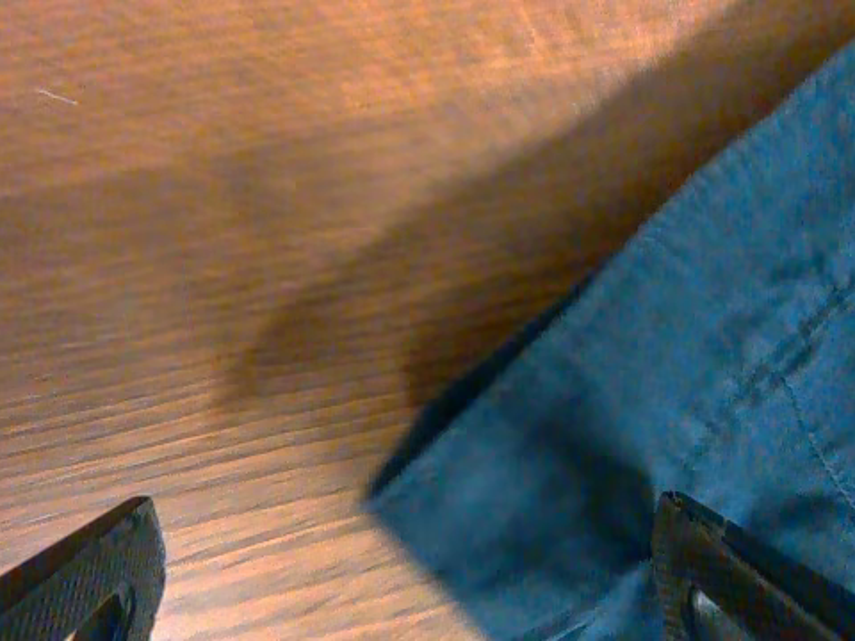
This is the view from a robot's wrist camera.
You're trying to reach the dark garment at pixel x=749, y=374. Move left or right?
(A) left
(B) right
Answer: B
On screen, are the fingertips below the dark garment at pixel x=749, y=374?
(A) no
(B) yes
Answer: B
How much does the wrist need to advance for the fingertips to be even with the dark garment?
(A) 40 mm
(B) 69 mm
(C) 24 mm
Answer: A
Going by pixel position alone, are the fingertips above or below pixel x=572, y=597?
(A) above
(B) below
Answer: A
